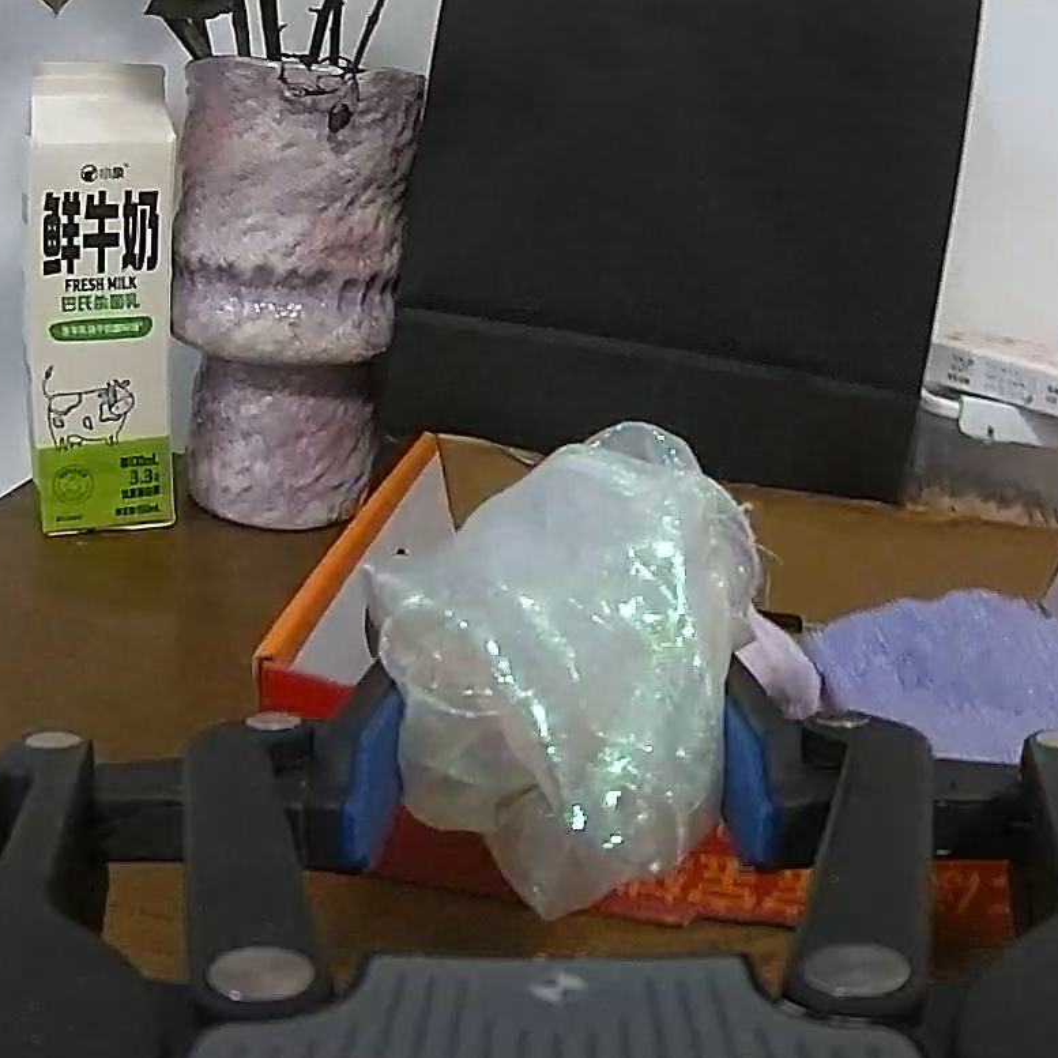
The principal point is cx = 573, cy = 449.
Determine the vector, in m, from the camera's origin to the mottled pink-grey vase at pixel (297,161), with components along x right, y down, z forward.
-0.122, -0.123, 0.449

